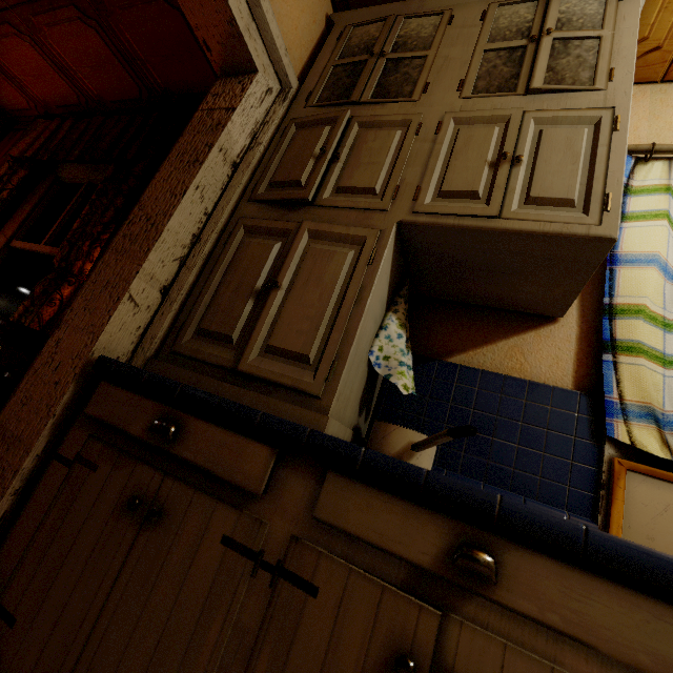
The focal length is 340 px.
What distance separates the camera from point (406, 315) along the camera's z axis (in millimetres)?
1307

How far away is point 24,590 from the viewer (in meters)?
0.81

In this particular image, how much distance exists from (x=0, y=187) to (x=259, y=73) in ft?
9.46

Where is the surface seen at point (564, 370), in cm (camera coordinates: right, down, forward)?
(86, 13, 127)

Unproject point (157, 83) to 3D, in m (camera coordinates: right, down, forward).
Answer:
(-1.43, -2.01, 2.68)

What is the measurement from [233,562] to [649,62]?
8.59ft

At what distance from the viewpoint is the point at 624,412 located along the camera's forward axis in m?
1.10

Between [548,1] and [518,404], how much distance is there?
162 centimetres

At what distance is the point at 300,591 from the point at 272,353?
0.61 m

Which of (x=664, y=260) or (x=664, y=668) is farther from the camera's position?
(x=664, y=260)

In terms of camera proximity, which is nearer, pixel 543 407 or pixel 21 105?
pixel 543 407

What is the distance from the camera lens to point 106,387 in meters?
0.96

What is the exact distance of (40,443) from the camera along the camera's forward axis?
38.0 inches

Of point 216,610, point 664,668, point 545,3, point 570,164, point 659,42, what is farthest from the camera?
point 659,42

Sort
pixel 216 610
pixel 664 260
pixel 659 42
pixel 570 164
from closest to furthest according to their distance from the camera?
pixel 216 610
pixel 570 164
pixel 664 260
pixel 659 42

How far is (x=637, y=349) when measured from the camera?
3.78 feet

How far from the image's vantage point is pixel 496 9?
1444 millimetres

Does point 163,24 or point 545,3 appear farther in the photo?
point 163,24

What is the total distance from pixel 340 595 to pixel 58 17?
3889 millimetres

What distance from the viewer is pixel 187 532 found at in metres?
0.75

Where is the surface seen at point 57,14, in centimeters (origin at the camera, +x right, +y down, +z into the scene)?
(-200, -231, 241)

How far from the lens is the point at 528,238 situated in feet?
3.30

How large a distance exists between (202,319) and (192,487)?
607mm
